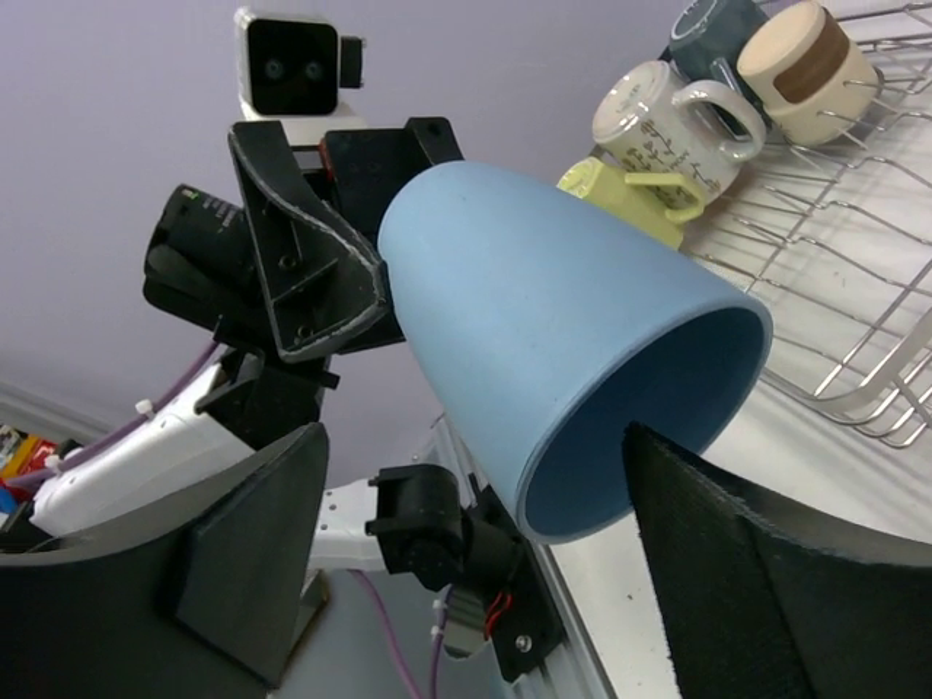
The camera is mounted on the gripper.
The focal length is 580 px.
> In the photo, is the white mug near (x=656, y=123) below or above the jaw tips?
Above.
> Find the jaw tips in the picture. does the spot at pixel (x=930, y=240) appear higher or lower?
Higher.
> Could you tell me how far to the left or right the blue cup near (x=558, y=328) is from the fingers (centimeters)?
Right 1.7 centimeters.
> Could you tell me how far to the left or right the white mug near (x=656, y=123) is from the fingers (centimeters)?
Right 15.0 centimeters.
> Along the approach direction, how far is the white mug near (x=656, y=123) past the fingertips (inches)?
14.8 inches.
